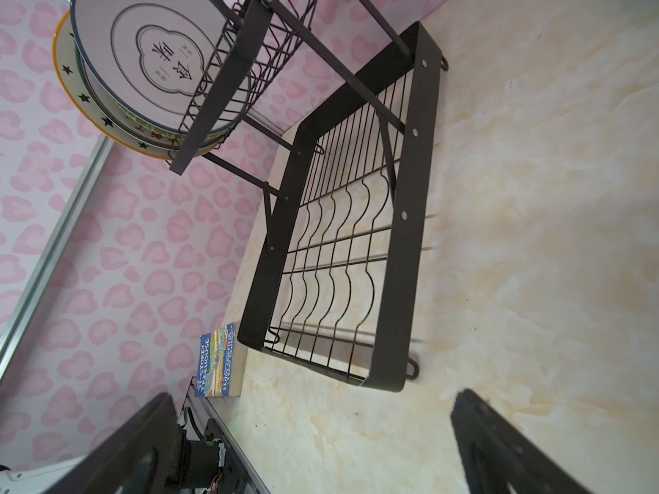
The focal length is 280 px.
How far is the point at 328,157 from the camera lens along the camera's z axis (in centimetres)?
53.6

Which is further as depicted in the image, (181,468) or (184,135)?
(181,468)

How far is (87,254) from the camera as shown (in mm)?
636

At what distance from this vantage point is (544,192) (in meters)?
0.25

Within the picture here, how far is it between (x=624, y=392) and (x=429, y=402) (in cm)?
12.8

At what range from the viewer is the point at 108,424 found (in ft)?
2.12

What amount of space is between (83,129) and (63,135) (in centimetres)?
4.1

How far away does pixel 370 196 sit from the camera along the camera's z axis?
0.42 m

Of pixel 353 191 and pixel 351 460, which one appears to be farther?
pixel 353 191

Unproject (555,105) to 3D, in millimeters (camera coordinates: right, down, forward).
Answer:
(201, -119, 268)

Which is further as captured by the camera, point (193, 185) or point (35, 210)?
point (193, 185)

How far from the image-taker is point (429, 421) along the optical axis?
0.841 feet

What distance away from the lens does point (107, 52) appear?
0.937ft

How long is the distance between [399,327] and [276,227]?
311mm

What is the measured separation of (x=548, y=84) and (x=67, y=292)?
0.90m

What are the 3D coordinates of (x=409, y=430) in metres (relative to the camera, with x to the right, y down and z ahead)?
(0.072, 0.158, 0.266)

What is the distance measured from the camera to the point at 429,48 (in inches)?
14.20

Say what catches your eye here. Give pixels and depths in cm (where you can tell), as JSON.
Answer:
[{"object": "black wire dish rack", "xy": [346, 254]}, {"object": "blue printed book", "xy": [219, 360], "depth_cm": 58.8}]
